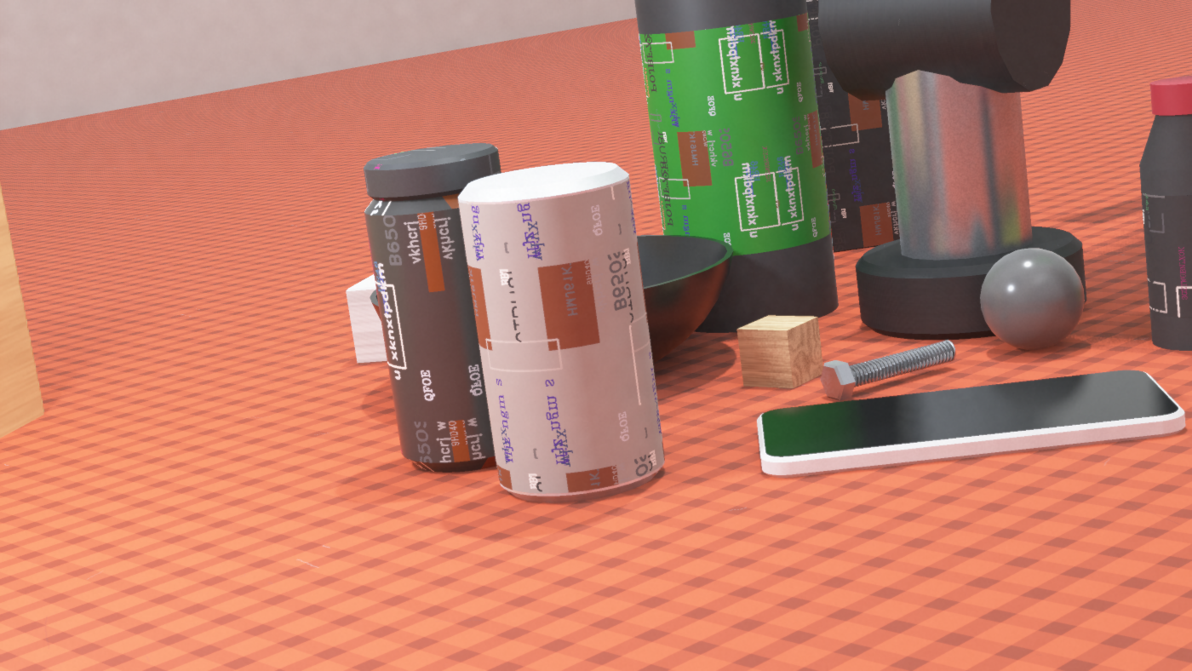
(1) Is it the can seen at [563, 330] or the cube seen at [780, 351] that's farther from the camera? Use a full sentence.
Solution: Given the can seen at [563, 330] and the cube seen at [780, 351], the farther one from the lens is the cube.
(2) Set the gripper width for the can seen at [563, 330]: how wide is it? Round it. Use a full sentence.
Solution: The estimated width of the can seen at [563, 330] is 6 cm.
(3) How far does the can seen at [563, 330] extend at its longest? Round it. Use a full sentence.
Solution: Judging from the image, the can seen at [563, 330] is about 13 cm long.
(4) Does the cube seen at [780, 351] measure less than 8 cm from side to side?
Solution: yes
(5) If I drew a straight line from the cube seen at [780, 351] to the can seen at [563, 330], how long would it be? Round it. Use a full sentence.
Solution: The cube seen at [780, 351] and the can seen at [563, 330] sit about 17 cm from each other.
